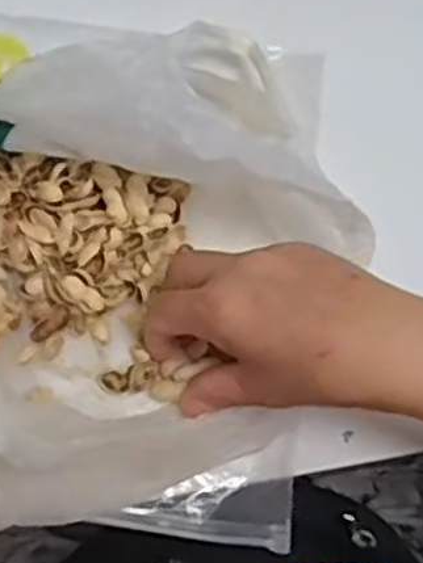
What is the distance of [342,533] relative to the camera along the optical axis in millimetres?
439

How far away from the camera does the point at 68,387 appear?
1.433 ft

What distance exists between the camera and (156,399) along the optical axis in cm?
43.8

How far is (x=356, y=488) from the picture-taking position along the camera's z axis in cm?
58.9

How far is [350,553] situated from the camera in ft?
1.40

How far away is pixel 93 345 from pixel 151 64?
15.0cm

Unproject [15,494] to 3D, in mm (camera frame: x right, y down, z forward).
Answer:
(-92, 100, 395)

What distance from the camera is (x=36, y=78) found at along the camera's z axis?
433mm

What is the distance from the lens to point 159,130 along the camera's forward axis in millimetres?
397

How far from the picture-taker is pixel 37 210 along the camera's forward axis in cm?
44.4

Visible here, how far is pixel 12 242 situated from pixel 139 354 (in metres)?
0.09

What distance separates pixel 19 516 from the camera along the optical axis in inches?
15.67

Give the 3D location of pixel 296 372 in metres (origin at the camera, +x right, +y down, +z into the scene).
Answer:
(0.035, 0.038, 0.368)

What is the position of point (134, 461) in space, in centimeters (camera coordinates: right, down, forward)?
(-3.7, 8.6, 40.7)
